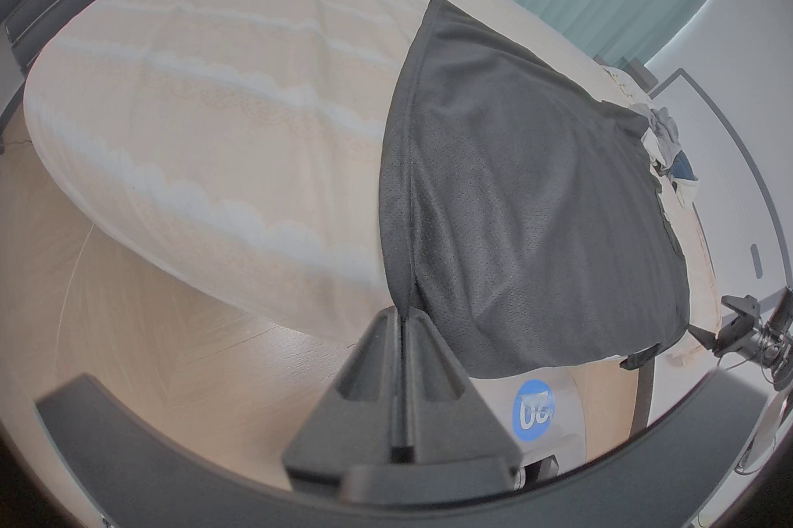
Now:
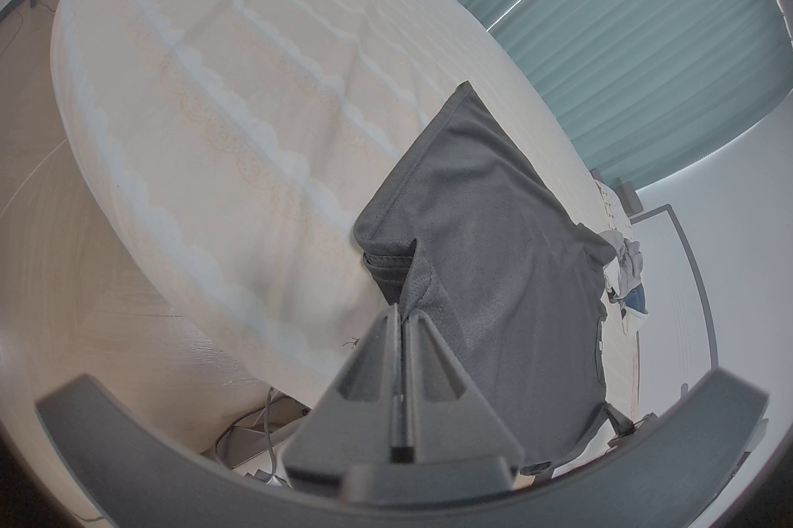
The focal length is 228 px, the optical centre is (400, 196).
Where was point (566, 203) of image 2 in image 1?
[582, 84]
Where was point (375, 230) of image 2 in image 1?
[405, 126]
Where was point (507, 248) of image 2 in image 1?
[543, 126]
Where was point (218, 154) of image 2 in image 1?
[221, 111]
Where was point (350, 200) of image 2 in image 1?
[369, 109]
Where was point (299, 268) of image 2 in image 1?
[342, 182]
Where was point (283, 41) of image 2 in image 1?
[245, 14]
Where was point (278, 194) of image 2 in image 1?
[294, 122]
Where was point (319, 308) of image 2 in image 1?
[378, 216]
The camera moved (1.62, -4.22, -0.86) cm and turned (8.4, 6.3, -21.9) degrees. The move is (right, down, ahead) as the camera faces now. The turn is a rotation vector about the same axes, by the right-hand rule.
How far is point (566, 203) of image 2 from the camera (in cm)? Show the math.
In image 1: (582, 84)
Lens distortion: too large to triangulate
Estimated depth ≈ 48.1 cm
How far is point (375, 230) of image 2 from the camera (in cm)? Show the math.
In image 1: (405, 126)
Lens distortion: small
Without the rotation = (405, 126) rotated by (-8.4, -6.3, 21.9) degrees = (399, 163)
Shift in y = 163 − 230 = -67 px
Pixels from centre = 163 − 196 = -33 px
Depth = (focal length × move down − pixels from centre × move ahead) / shift = (228 × (-4.22) − (-33) × (-0.86)) / (-67) = (-962.16 − 28.38) / (-67) = -990.54 / (-67) = 14.8 cm
